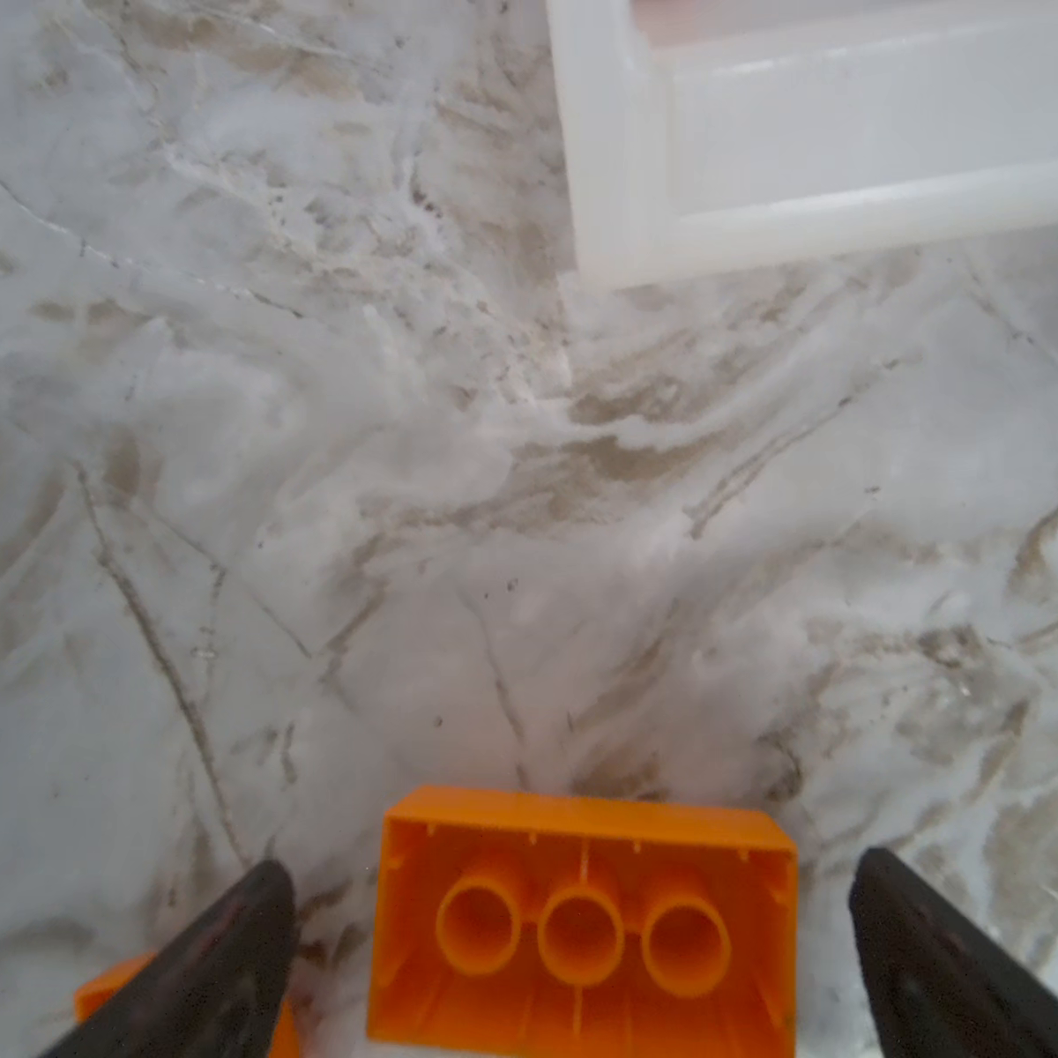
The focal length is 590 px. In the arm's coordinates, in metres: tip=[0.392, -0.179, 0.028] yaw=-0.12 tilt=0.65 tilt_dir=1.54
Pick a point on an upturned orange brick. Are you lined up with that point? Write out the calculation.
Upturned orange brick: pixel (586, 935)
Going straight down, the gripper lands at: (565, 902)
Gap right in the picture ≈ 0.004 m
Gap up in the picture ≈ -0.005 m
Picture right, in the arm's axes = (cos(yaw), sin(yaw)) = (cos(-0.12), sin(-0.12)) = (0.993, -0.120)
Picture up, in the arm's axes = (-sin(yaw), cos(yaw)) = (0.120, 0.993)
Move = gap right × picture right + gap up × picture up = 0.004 × (0.993, -0.120) + (-0.005) × (0.120, 0.993) = (0.003, -0.005) m
Goal = tip + move = (0.392, -0.179) + (0.003, -0.005) = (0.395, -0.184) m
Length of the move = √(0.003² + (-0.005)²) = 0.006 m
Lined up (within 0.02 m)? 0.006 < 0.02, so yes
